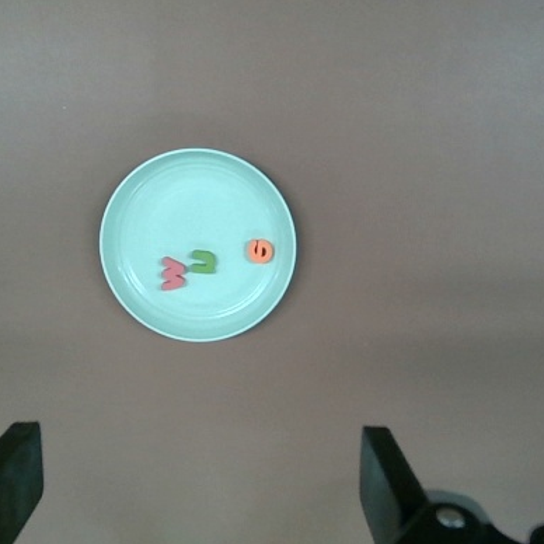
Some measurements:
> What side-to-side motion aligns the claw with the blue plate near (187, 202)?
left by 0.042 m
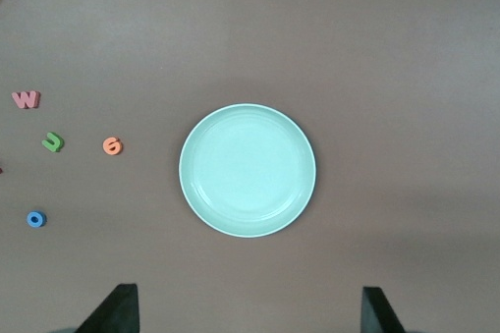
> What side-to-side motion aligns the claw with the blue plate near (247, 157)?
left by 0.032 m
